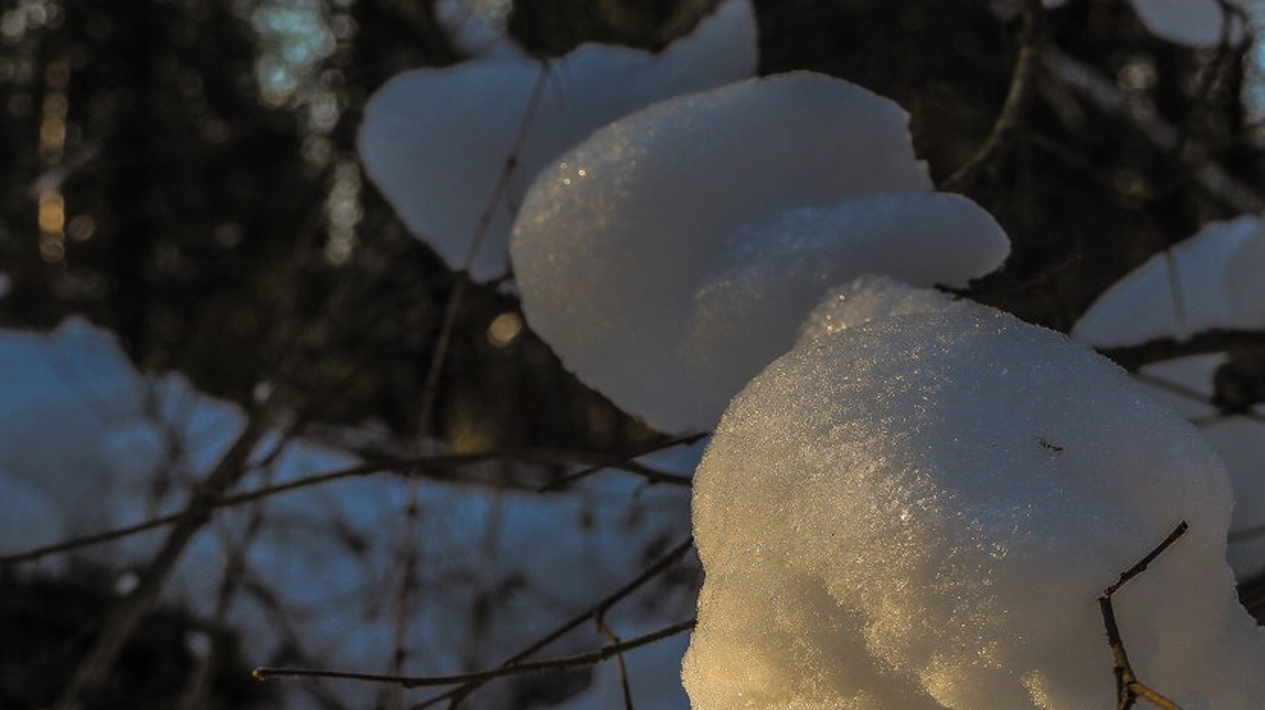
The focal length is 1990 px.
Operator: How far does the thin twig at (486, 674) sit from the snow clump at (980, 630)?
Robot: Straight line: 0.208 meters.
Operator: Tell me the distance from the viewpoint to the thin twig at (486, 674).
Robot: Close to 0.715 meters.
